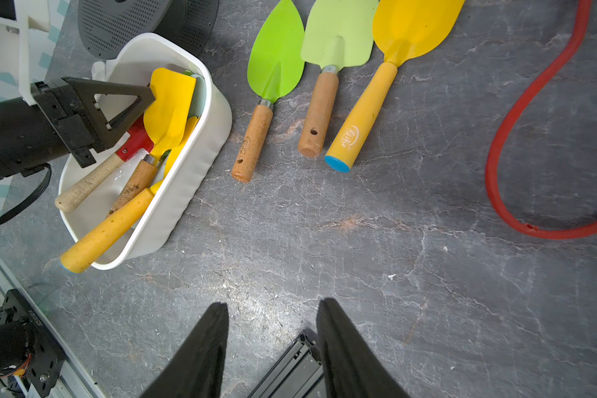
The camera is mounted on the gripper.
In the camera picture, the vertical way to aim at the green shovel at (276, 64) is up.
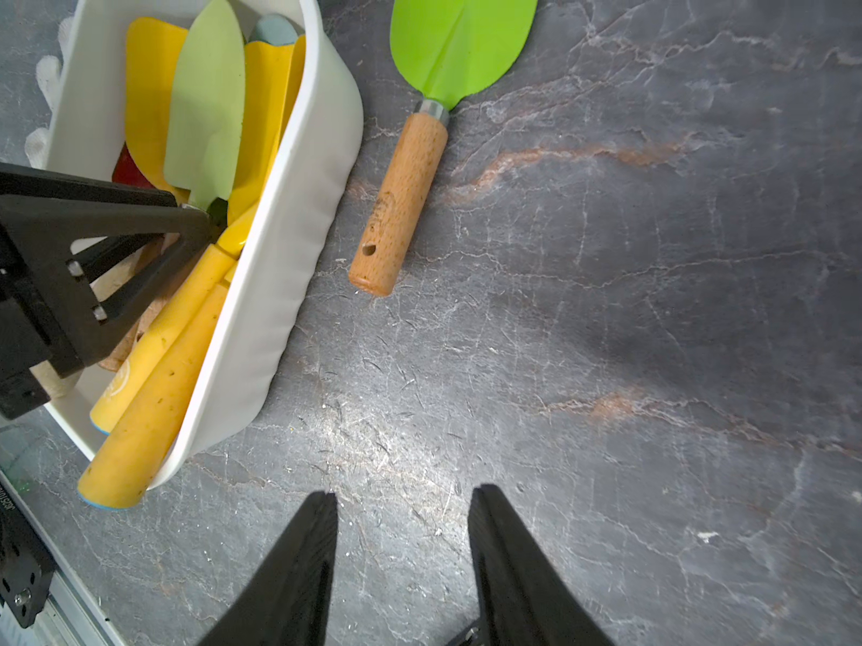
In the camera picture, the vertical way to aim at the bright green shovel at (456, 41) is up.
